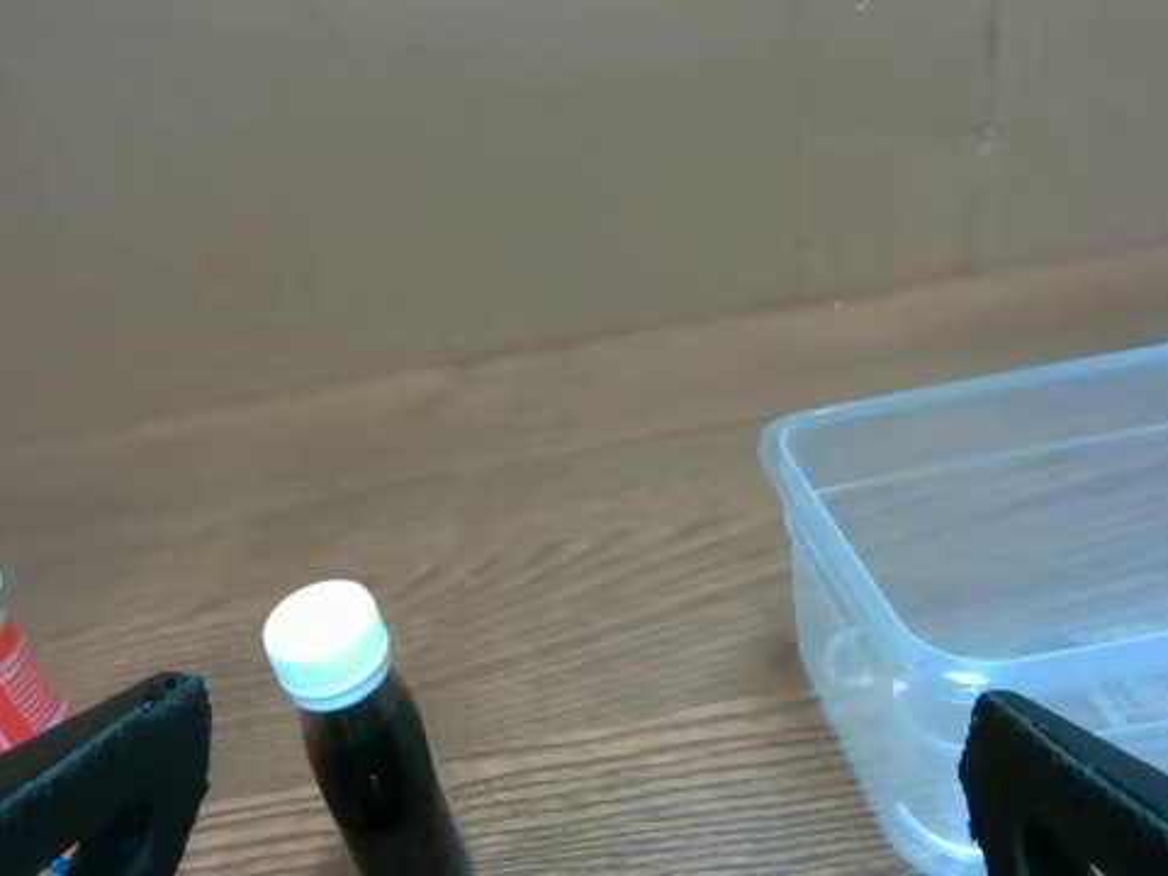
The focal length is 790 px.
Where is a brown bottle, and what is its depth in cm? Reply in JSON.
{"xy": [324, 633], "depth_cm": 20.2}
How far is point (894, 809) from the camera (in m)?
0.240
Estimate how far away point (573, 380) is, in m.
0.570
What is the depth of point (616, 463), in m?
0.463
